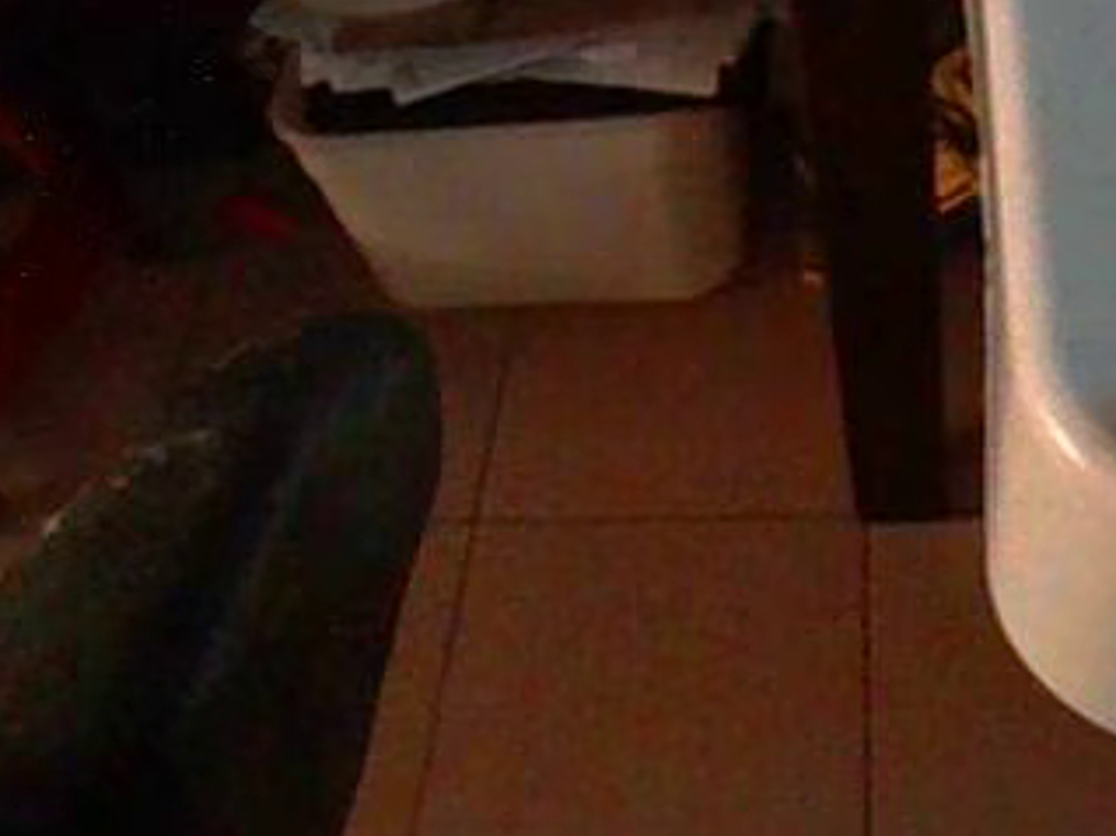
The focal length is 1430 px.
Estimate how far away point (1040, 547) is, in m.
0.136
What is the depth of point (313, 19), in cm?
88.8
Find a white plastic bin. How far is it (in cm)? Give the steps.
Pixel: (620, 204)
Endpoints: (316, 181), (745, 222)
Size in the image = √((745 - 316)² + (222 - 181)²) = 431 px
True size ≈ 27.9 cm
Depth = focal length · true size / size in the image = 1430 · 27.9 / 431 = 92.6 cm
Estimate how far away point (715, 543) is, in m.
0.890
